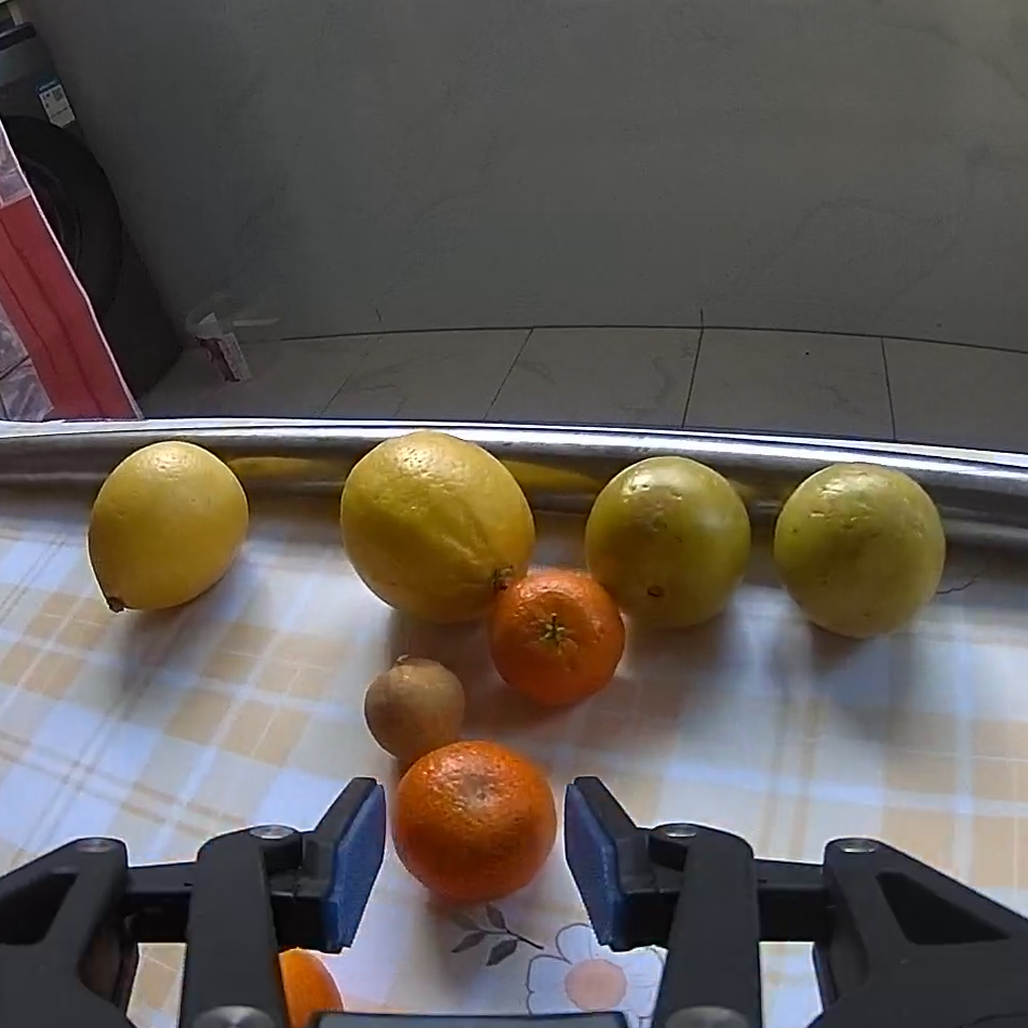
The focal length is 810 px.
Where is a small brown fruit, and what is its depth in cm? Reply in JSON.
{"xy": [411, 701], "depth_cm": 20.4}
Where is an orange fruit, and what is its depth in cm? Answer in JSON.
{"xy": [477, 822], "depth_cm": 16.9}
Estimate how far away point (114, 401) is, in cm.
92.1
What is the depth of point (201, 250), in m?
1.424
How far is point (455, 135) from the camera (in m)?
1.116
